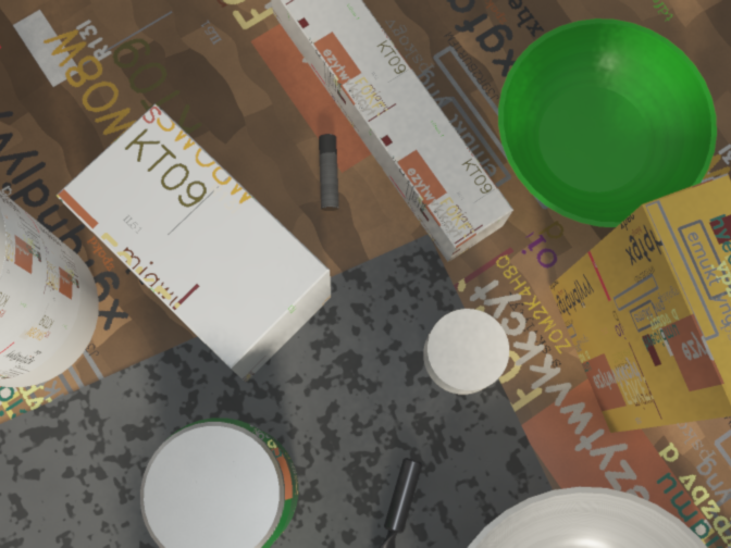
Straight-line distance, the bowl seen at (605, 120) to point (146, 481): 0.33m.
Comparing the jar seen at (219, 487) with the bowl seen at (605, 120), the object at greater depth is the bowl.
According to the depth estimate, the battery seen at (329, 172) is 0.56m from the camera.
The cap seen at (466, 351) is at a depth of 0.52m.
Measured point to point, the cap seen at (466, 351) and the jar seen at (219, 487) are 0.16m apart.
